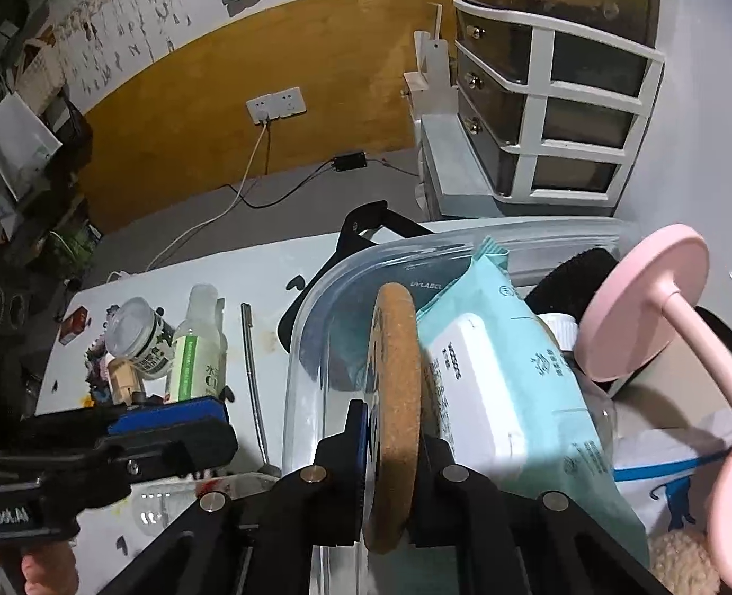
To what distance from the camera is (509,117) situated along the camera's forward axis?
0.349 metres

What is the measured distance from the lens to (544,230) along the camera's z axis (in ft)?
0.472

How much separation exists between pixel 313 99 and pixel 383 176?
31.5cm

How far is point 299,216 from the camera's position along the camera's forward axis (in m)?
0.835

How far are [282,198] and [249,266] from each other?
49.5cm

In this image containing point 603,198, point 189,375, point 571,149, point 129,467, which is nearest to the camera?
point 129,467

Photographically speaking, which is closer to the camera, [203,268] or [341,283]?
[341,283]

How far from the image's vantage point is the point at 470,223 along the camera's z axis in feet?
1.444

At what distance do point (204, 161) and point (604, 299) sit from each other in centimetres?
116.8

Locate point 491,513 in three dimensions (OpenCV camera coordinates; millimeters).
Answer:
(27, 47, 56)

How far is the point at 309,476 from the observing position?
0.242 feet

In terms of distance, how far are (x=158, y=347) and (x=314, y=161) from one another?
799 millimetres

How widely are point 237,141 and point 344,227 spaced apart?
2.581 ft

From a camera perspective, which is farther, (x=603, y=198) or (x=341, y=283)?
(x=603, y=198)

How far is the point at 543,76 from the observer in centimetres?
27.2

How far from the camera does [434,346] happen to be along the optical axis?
0.398 ft

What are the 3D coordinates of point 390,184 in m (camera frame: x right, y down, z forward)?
(0.061, -0.303, 0.838)

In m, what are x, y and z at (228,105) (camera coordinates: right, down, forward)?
(-0.420, -0.587, 0.803)

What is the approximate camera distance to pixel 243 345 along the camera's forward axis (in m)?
0.388

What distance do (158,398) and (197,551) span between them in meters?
0.382

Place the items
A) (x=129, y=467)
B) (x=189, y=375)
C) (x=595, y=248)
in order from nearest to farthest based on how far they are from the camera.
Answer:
(x=129, y=467), (x=595, y=248), (x=189, y=375)

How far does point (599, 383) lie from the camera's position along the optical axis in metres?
0.146
